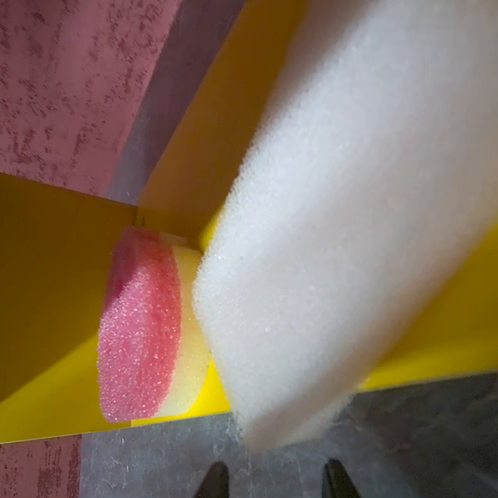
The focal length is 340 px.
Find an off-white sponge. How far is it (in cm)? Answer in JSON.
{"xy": [367, 233], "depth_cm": 8.4}
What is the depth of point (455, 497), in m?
0.089
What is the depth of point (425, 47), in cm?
7.0
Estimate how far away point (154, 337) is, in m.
0.161
